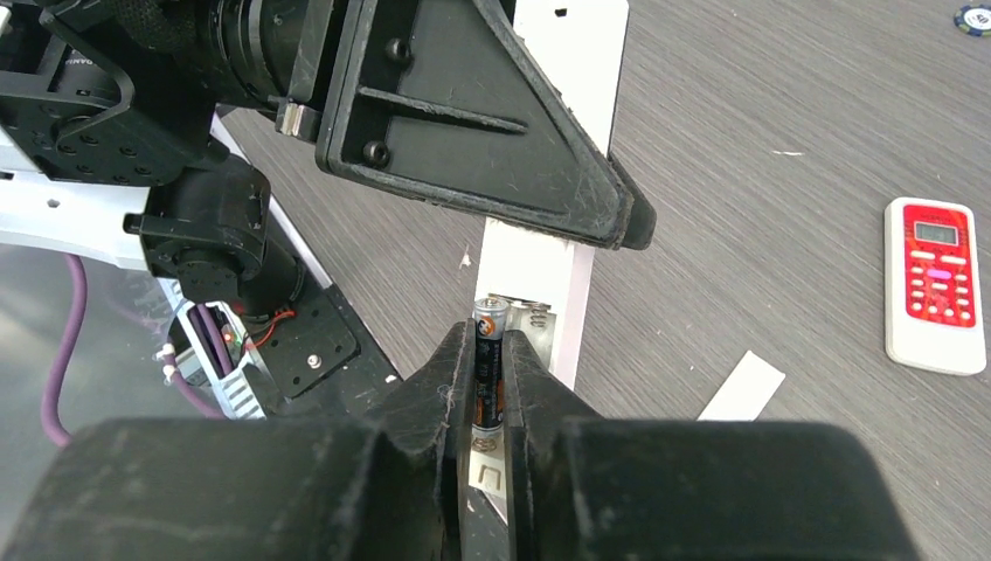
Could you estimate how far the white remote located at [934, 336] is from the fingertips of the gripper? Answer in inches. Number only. 14.0
